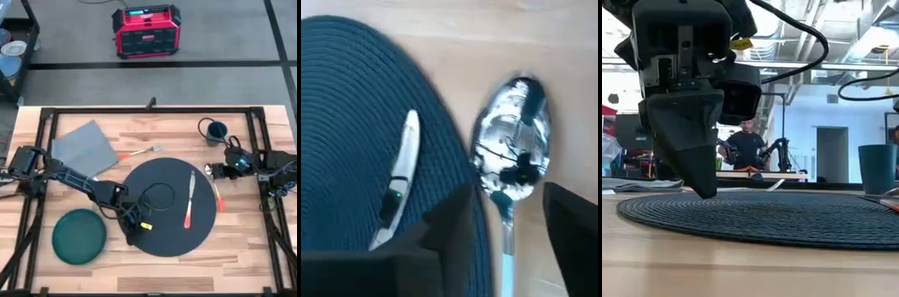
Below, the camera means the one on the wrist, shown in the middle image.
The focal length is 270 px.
How should I move — left/right, up/down — so the gripper aims at the spoon near column 511, row 148 (millimeters)?
Right by 1 millimeter / up by 14 millimeters.
